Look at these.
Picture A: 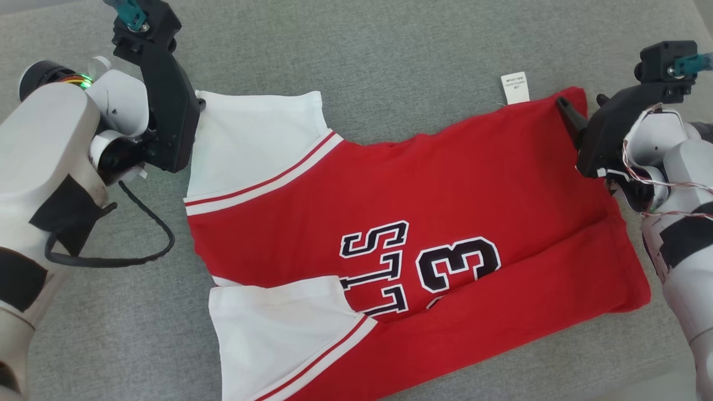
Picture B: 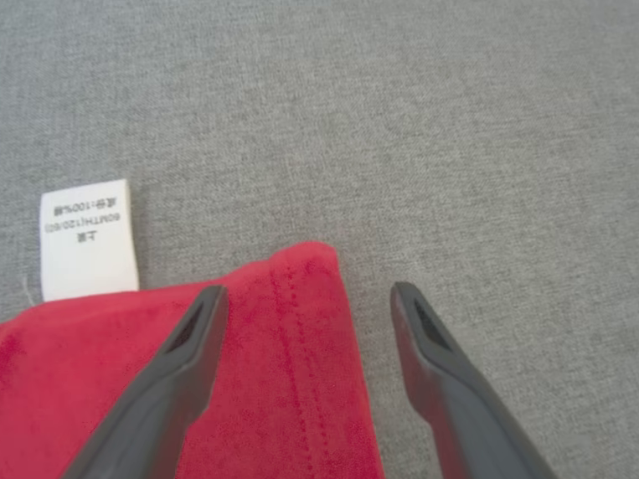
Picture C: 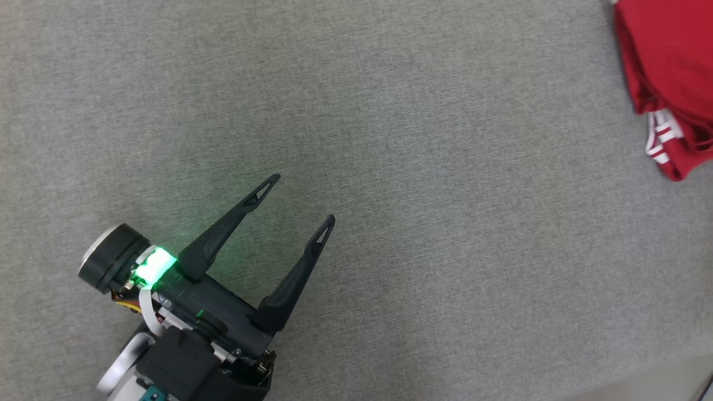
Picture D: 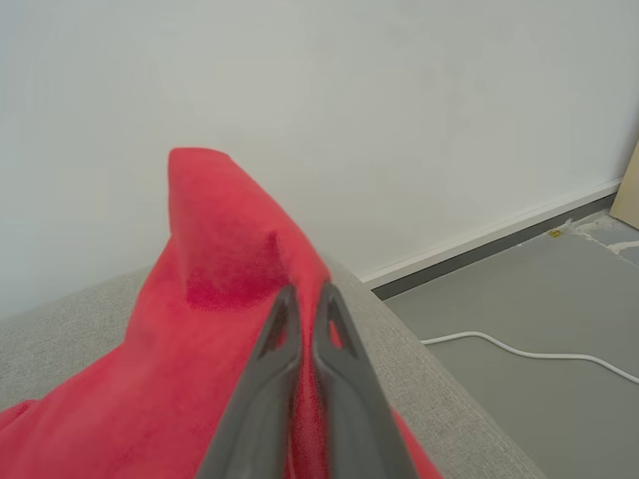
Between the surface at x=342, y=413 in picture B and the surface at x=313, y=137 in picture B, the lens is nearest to the surface at x=342, y=413 in picture B.
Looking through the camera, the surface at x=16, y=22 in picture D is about 32.0 cm away.
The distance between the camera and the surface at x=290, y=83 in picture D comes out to 44.1 cm.
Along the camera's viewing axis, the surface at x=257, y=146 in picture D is 47.3 cm out.
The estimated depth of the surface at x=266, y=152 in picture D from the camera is 48.4 cm.
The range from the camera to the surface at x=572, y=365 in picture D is 56.6 cm.
